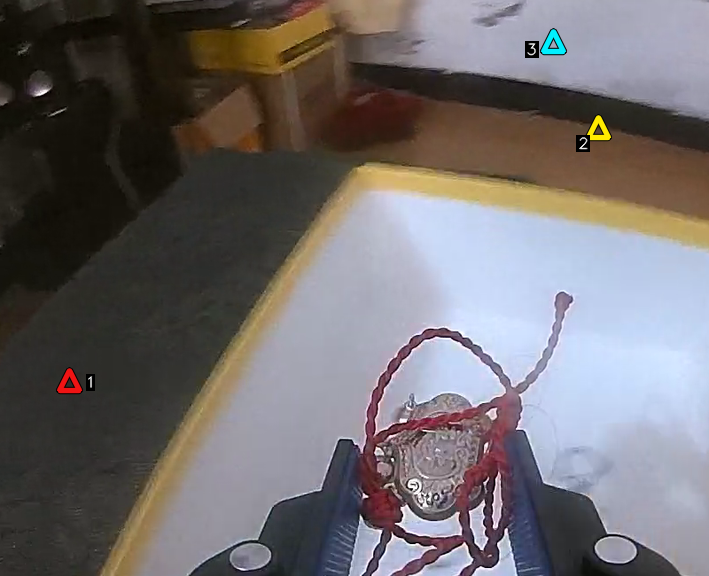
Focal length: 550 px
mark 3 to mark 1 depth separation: 99.8cm
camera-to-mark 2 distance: 145.8cm
